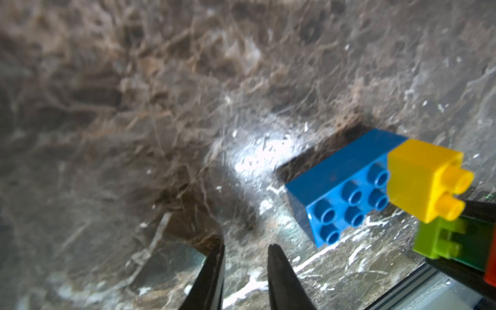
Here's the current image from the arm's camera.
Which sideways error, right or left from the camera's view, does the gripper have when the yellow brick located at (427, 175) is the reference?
left
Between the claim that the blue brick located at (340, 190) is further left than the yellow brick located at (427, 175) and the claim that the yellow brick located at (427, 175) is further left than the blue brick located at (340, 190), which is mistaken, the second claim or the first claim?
the second claim
